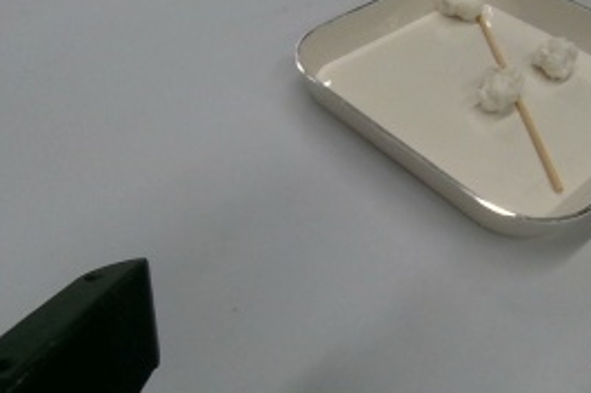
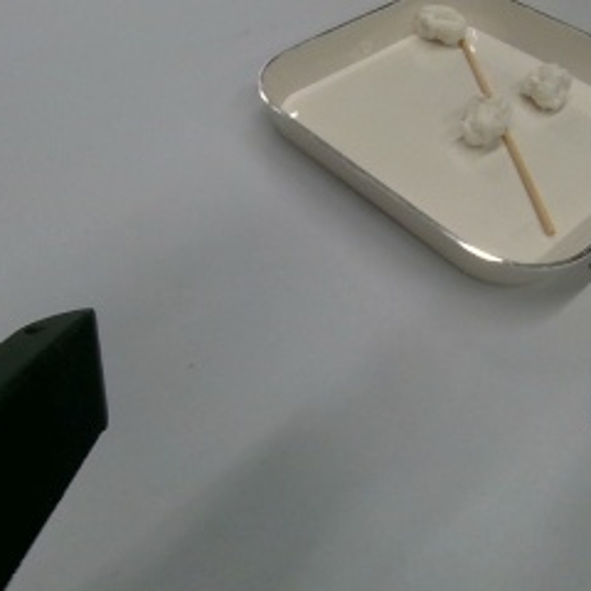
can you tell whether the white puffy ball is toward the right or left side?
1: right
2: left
1
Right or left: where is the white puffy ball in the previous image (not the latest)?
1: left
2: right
2
